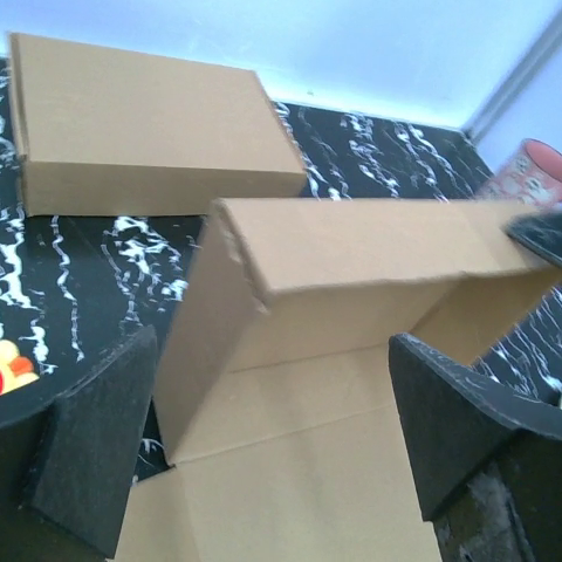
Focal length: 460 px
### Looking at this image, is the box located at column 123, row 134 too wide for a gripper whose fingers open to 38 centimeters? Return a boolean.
False

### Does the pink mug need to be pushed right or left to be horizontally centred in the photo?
Left

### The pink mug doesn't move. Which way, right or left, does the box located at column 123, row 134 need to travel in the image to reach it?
Right

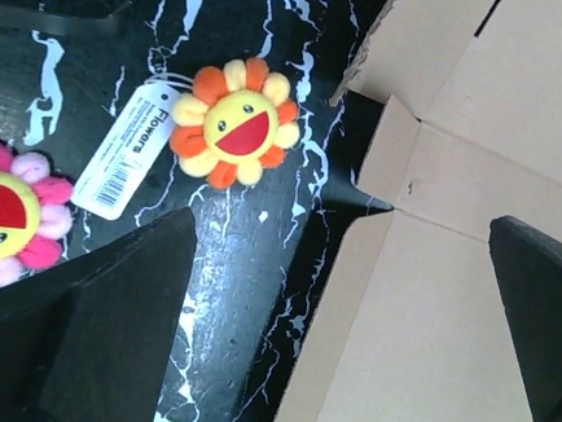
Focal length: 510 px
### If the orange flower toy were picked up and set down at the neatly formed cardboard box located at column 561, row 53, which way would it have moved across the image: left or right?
Right

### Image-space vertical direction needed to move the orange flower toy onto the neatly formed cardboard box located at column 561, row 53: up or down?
Up

